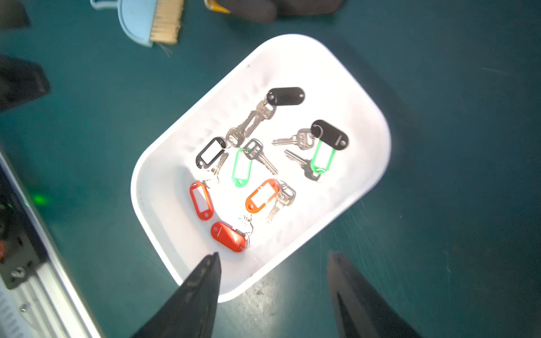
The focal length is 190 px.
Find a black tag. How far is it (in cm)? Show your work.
Position in the image: (331, 135)
Edges: (312, 124), (346, 145)
Size in pixels = √((346 - 312)² + (145 - 124)²) = 40 px
Physical size ≈ 4.8 cm
Distance from the camera = focal length · physical size / size in pixels = 190 · 4.8 / 40 = 22.8 cm
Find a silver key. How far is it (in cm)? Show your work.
Position in the image: (252, 149)
Edges: (248, 142), (271, 172)
Size in pixels = √((271 - 248)² + (172 - 142)²) = 38 px
Physical size ≈ 4.8 cm
Distance from the camera = focal length · physical size / size in pixels = 190 · 4.8 / 38 = 24.0 cm
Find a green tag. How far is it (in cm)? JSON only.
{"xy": [243, 163], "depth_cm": 25.0}
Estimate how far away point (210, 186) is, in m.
0.25
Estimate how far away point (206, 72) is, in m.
0.27
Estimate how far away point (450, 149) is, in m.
0.22
